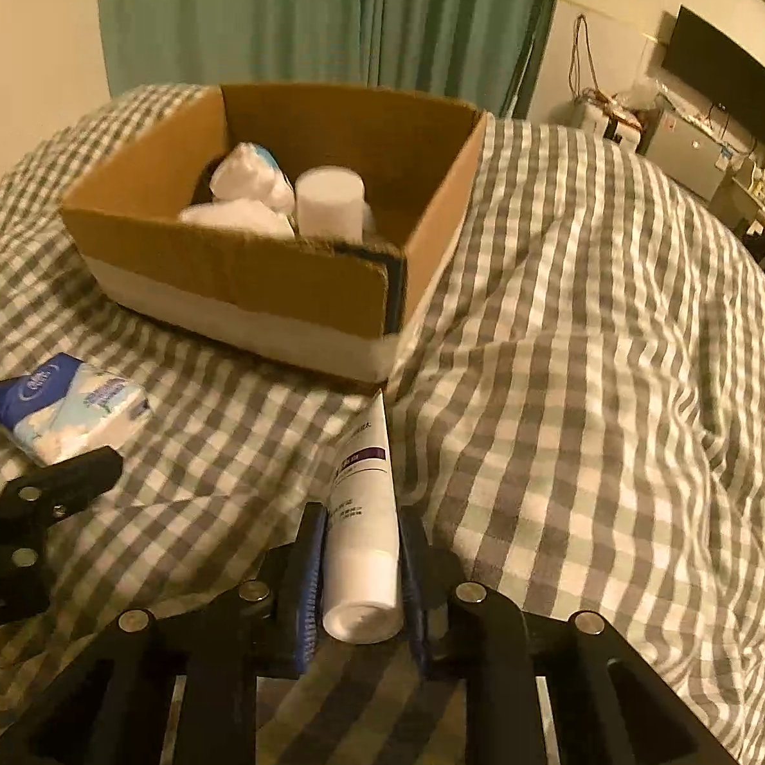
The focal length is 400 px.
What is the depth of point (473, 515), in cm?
12.8
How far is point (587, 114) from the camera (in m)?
1.068
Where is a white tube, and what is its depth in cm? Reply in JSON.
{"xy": [362, 543], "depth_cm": 9.7}
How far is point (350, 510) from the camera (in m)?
0.108
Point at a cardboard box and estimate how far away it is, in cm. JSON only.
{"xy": [316, 305], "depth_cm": 16.7}
